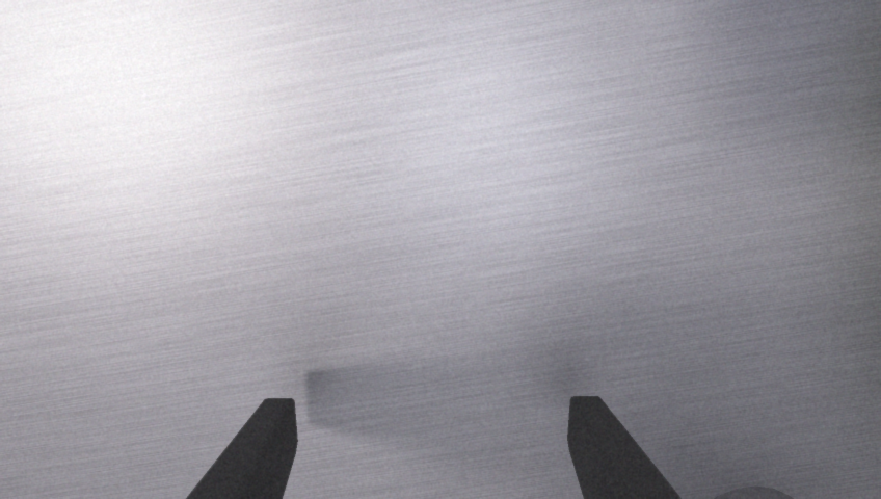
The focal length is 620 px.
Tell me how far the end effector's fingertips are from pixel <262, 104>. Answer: 5 cm away.
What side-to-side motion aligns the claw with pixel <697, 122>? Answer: That's 3 cm right.
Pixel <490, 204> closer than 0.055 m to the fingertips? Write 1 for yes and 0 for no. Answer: 1
